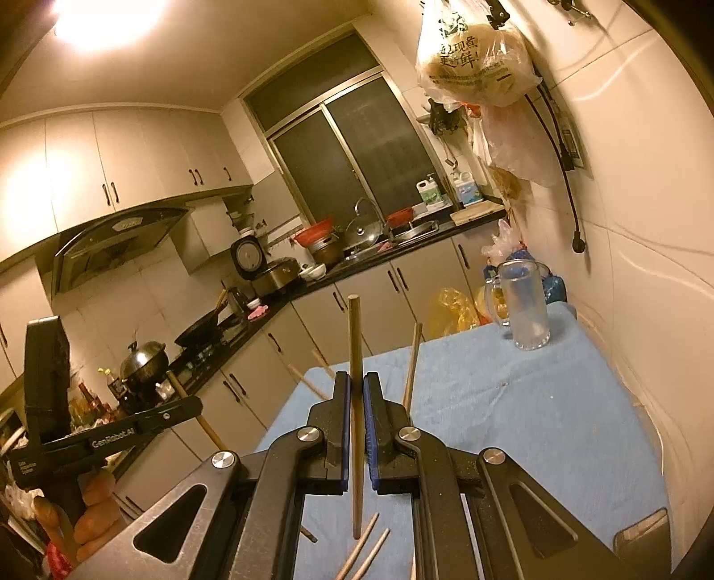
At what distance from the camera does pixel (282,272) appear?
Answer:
5.7 ft, roughly.
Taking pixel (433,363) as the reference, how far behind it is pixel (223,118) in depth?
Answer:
Approximately 4.1 ft.
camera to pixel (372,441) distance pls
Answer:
The camera is 0.3 ft from pixel (372,441).
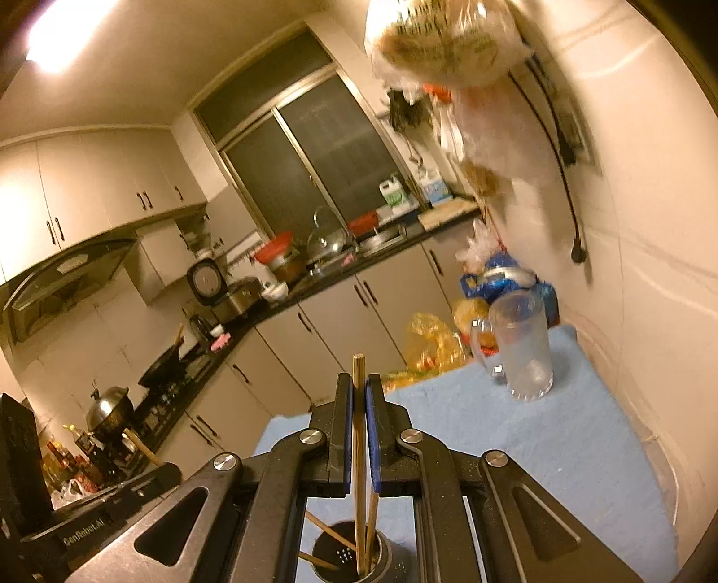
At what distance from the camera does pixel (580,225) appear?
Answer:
1.3 ft, roughly.
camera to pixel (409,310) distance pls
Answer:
The camera is 4.7 ft from pixel (409,310).
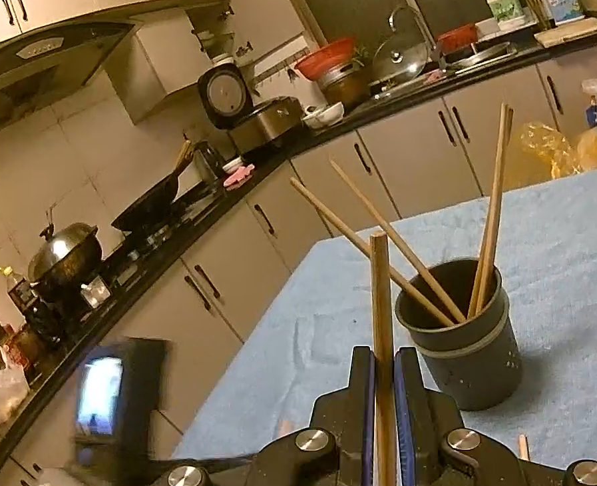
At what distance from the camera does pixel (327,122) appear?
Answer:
5.4 ft, roughly.
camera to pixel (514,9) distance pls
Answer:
The camera is 4.7 ft from pixel (514,9).
